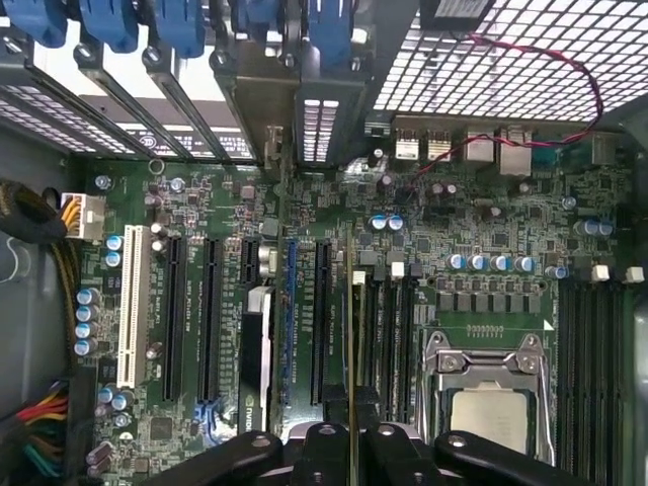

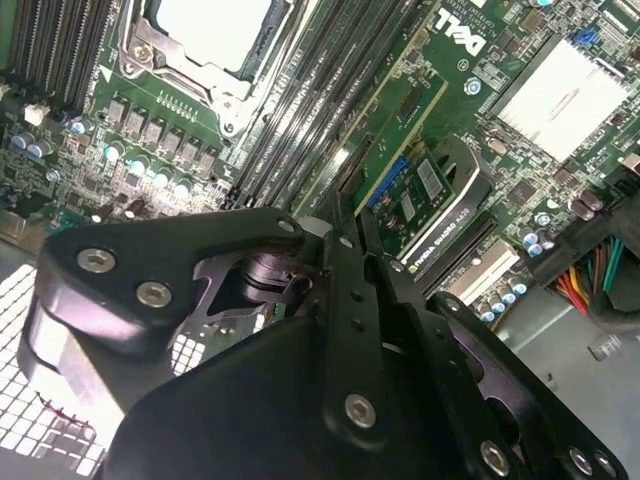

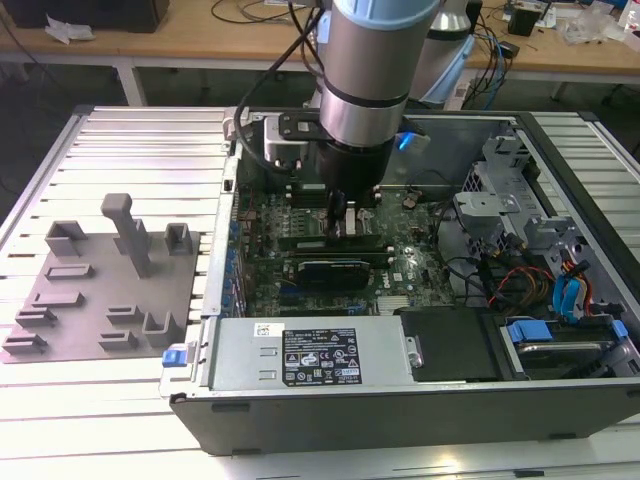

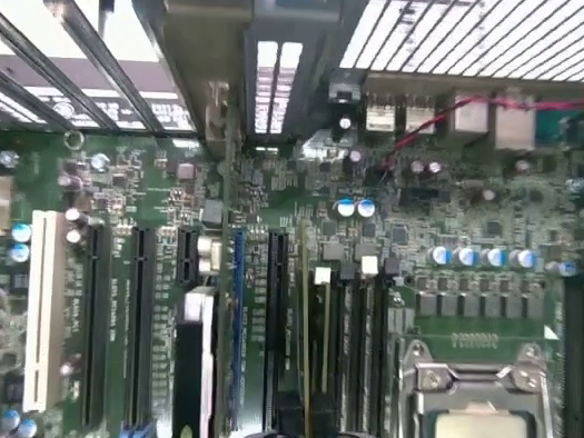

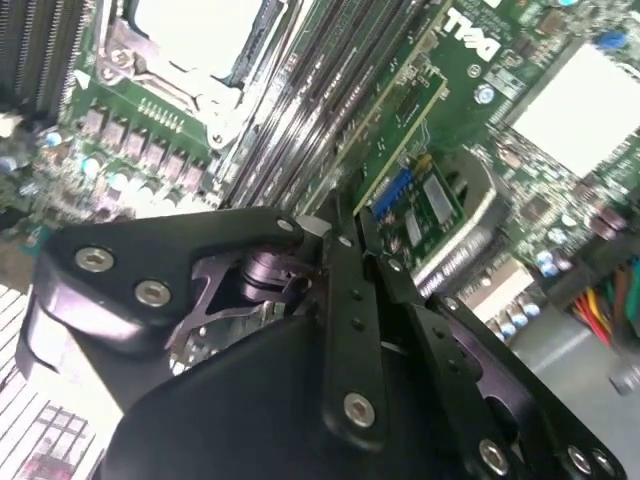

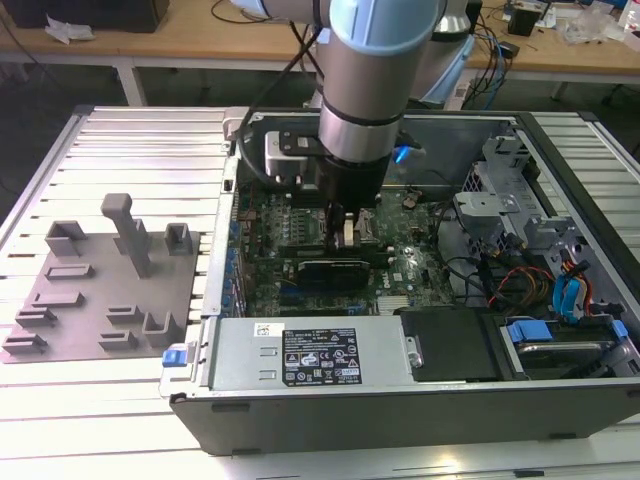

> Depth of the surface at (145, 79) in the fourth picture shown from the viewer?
Depth: 14.5 cm.
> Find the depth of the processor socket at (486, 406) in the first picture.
The depth is 22.4 cm.
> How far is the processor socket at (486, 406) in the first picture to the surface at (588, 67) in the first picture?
Looks like 17.4 cm.
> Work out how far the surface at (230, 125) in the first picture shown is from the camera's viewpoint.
Looks like 16.7 cm.
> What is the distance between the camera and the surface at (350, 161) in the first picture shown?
It's about 23.3 cm away.
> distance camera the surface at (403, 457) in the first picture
9.7 cm or so.
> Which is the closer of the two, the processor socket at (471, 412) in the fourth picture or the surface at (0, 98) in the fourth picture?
the surface at (0, 98) in the fourth picture
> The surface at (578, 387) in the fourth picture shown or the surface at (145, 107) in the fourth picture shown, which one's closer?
That would be the surface at (145, 107) in the fourth picture shown.
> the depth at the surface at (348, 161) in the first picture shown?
Depth: 23.1 cm.
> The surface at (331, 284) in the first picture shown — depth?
22.8 cm.
